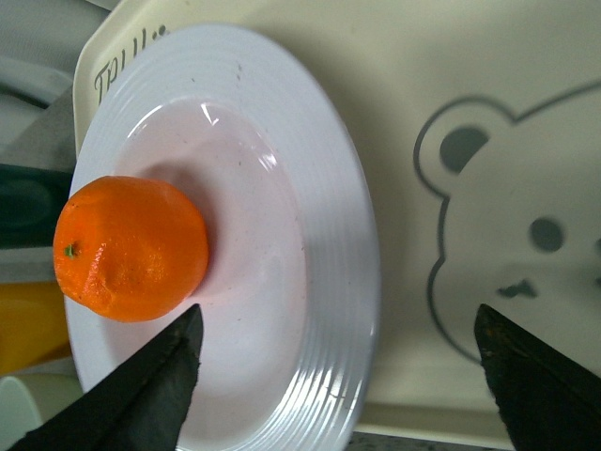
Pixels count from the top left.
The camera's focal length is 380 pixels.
- tool-frame planar fingertip move to the plate at pixel (213, 113): left by 4.8 centimeters, up by 3.1 centimeters
- the orange at pixel (132, 246) offset left or right of the gripper: left by 7.7 centimeters
